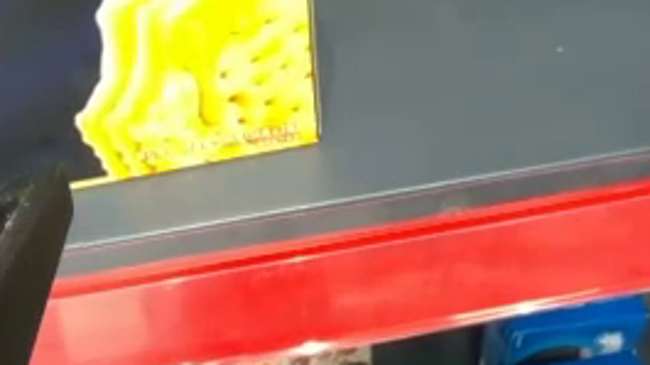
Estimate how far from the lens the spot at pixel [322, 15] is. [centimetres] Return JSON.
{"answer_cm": 32.0}

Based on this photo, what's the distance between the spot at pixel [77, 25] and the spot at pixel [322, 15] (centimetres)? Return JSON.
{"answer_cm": 12.1}

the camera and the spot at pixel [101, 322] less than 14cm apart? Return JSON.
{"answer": false}

